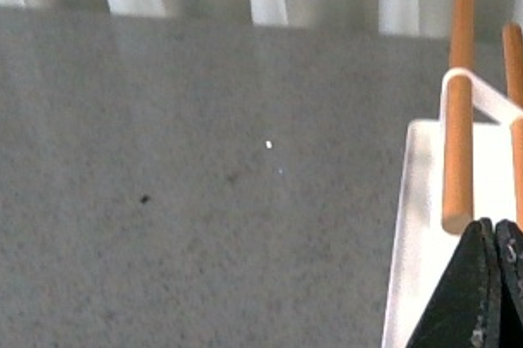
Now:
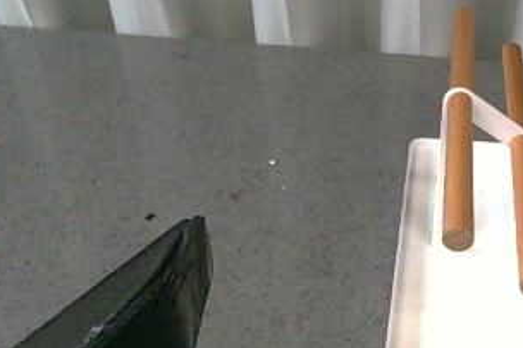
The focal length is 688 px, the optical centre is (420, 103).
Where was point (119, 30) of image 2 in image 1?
[114, 10]
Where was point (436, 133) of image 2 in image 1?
[435, 115]
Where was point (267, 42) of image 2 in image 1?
[264, 22]
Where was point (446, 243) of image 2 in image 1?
[445, 227]
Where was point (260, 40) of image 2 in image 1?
[257, 21]
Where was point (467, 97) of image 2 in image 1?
[466, 79]
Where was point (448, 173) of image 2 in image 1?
[447, 155]
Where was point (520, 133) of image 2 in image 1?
[520, 115]
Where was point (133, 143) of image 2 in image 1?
[127, 125]
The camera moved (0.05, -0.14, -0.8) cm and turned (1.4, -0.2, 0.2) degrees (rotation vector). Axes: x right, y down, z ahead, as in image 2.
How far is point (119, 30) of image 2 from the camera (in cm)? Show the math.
Match in image 1: (114, 10)
Lens distortion: small
With the camera's turn undone = (114, 10) rotated by (-1.4, 0.2, -0.2) degrees = (117, 28)
Parallax in x = 117 - 119 = -2 px, too small to triangulate
Depth by eye ≈ 77.0 cm
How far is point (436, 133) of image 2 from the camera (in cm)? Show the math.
Match in image 1: (435, 115)
Lens distortion: small
With the camera's turn undone = (435, 115) rotated by (-1.4, 0.2, -0.2) degrees = (437, 132)
Parallax in x = 437 - 436 = 1 px, too small to triangulate
Depth by eye ≈ 61.6 cm
